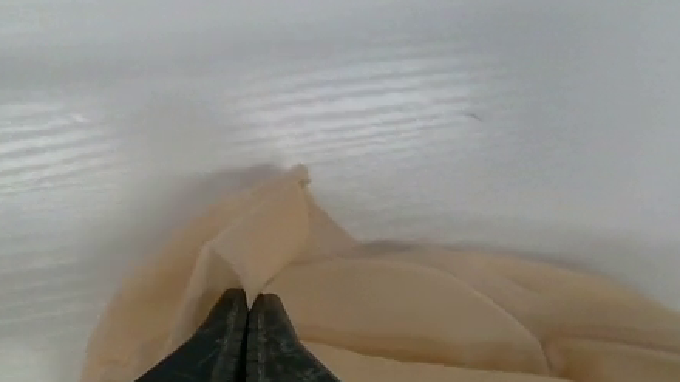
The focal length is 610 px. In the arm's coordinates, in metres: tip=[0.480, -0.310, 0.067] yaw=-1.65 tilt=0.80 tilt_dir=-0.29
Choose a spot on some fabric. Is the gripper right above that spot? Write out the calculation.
Fabric: pixel (422, 328)
Where the gripper would land: (227, 273)
Offset right in the picture ≈ 0.065 m
Offset up in the picture ≈ -0.021 m
Picture right, in the arm's axes = (cos(yaw), sin(yaw)) = (cos(-1.65), sin(-1.65)) = (-0.079, -0.997)
Picture up, in the arm's axes = (-sin(yaw), cos(yaw)) = (0.997, -0.079)
Move = offset right × picture right + offset up × picture up = 0.065 × (-0.079, -0.997) + (-0.021) × (0.997, -0.079) = (-0.026, -0.063) m
Goal = tip + move = (0.480, -0.310) + (-0.026, -0.063) = (0.454, -0.373) m
Distance to move = √((-0.026)² + (-0.063)²) = 0.068 m
Lined up (within 0.02 m)? 0.068 ≥ 0.02, so no
